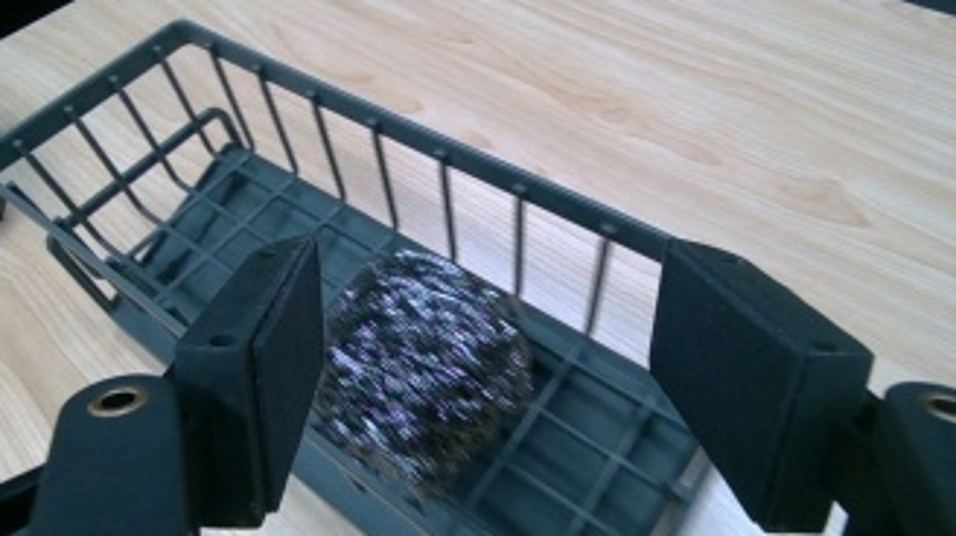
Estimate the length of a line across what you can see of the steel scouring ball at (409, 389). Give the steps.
Physical size ≈ 5.2 cm
Endpoints: (368, 462), (475, 278)
Size in pixels = √((475 − 368)² + (462 − 278)²) = 213 px
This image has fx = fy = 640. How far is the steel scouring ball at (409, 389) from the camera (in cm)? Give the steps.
Distance from the camera = focal length × physical size ÷ size in pixels = 640 × 5.2 ÷ 213 = 15.6 cm
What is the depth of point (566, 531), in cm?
17.9
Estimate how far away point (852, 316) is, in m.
0.249
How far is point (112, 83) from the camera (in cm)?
22.7
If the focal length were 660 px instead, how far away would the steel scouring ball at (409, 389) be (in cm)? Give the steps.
Distance from the camera = focal length × physical size ÷ size in pixels = 660 × 5.2 ÷ 213 = 16.1 cm
